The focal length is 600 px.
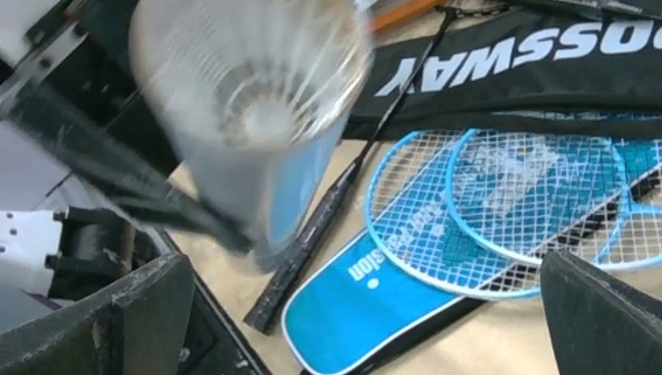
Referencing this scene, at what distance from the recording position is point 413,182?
1.937 feet

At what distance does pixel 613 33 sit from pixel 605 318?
1.775 feet

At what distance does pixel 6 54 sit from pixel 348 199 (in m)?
0.40

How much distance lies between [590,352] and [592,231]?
40.4cm

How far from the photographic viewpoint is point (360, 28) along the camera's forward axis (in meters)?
0.18

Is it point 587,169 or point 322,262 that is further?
point 322,262

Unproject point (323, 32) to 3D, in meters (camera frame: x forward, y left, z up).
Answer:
(0.187, 0.002, 0.048)

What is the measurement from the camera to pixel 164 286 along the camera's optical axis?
0.430ft

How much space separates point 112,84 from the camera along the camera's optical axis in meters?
0.30

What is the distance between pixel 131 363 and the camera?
0.11 metres

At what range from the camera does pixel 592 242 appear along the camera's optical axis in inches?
18.68

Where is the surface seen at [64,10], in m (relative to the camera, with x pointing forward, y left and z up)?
(0.270, 0.117, 0.078)

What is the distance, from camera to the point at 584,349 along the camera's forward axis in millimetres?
116

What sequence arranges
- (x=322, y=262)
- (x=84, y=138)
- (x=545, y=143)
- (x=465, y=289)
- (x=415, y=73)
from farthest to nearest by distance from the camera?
1. (x=415, y=73)
2. (x=322, y=262)
3. (x=545, y=143)
4. (x=465, y=289)
5. (x=84, y=138)

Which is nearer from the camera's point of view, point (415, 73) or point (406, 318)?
point (406, 318)

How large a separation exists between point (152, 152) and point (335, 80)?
16.6 cm

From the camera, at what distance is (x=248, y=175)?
206mm

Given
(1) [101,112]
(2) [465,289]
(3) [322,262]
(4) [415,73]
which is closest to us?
(1) [101,112]

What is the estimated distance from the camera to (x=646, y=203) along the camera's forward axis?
0.47 metres

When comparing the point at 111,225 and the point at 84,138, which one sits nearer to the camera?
the point at 84,138

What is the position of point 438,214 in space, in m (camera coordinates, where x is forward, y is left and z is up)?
(0.554, -0.101, -0.025)

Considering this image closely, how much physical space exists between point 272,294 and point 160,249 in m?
0.19

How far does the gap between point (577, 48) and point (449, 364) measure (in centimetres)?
32.9
